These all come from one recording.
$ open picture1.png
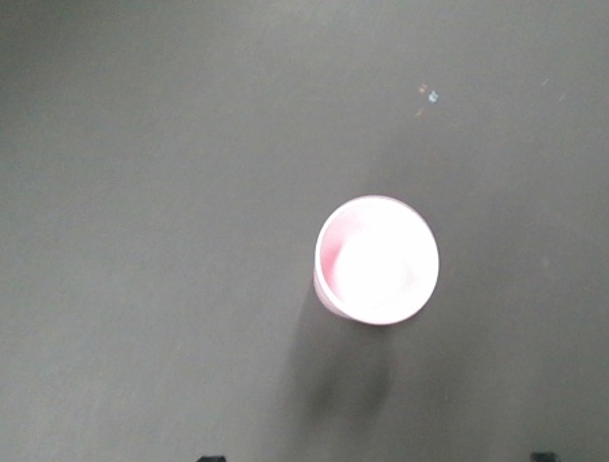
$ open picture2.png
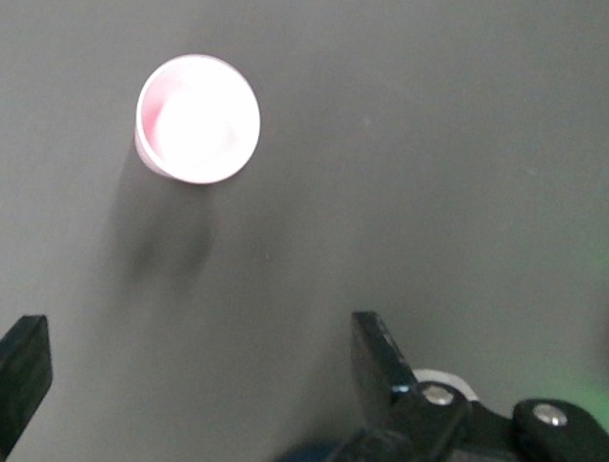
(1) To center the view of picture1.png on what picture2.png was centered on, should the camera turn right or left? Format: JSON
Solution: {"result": "right"}
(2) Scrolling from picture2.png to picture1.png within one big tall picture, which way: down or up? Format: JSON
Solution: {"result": "up"}
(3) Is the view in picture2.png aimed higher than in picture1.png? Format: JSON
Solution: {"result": "no"}
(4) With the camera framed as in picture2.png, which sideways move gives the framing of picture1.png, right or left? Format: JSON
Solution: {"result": "left"}
